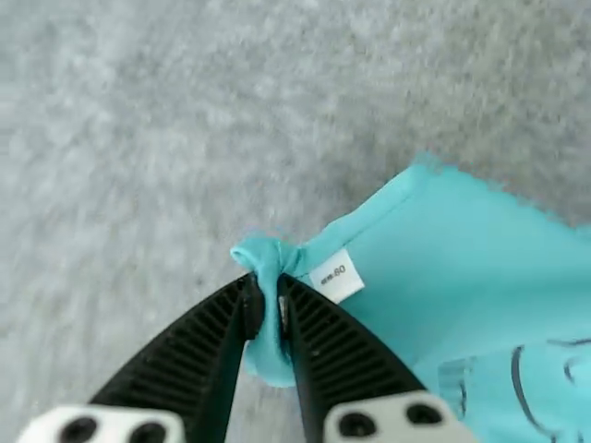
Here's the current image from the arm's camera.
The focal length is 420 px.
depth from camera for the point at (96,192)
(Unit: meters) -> 0.155 meters
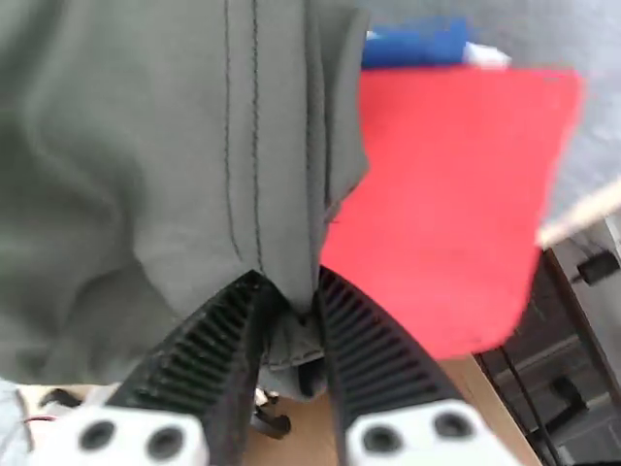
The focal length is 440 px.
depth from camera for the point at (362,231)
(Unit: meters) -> 0.216 meters
